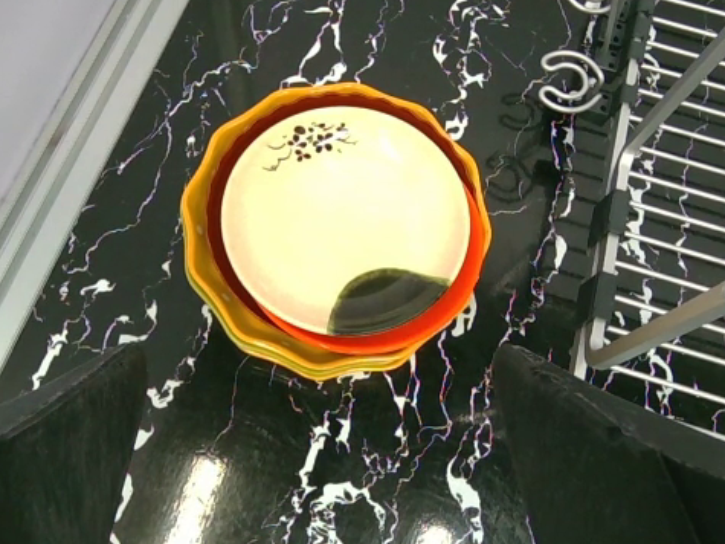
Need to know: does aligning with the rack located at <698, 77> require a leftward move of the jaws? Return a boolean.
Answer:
false
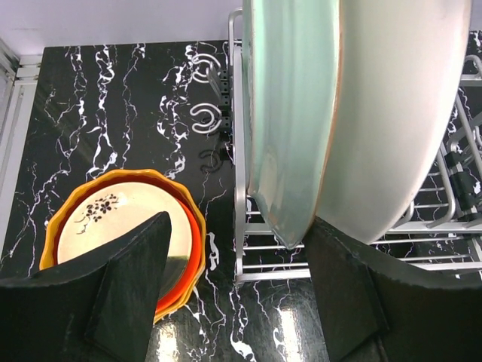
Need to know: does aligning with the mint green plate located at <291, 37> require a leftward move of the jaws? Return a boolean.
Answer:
false
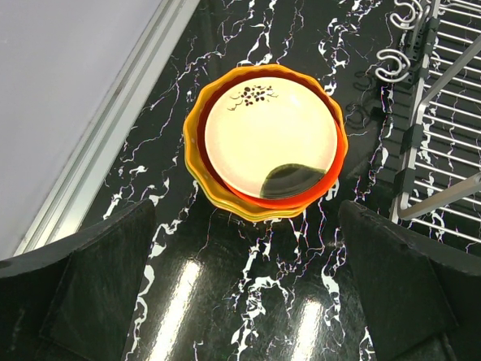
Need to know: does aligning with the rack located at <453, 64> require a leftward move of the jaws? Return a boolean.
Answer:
false
